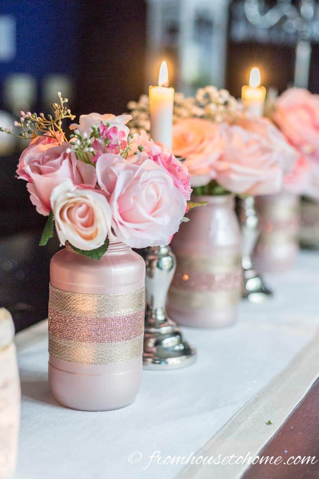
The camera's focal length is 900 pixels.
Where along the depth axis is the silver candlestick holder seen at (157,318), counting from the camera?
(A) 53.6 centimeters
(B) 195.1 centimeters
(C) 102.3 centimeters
(C)
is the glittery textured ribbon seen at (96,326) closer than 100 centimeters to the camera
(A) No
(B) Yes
(B)
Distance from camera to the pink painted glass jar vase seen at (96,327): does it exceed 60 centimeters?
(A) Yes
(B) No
(A)
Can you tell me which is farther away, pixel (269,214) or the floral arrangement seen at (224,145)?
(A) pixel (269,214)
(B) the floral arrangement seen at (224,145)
(A)
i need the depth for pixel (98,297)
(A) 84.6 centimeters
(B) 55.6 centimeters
(A)
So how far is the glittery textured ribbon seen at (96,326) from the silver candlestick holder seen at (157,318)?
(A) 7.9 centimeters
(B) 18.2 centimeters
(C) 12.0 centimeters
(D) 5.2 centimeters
(B)
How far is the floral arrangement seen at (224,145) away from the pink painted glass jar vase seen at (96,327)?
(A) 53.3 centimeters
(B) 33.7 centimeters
(B)
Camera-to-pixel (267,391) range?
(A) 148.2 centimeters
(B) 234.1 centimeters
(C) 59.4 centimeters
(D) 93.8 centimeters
(D)
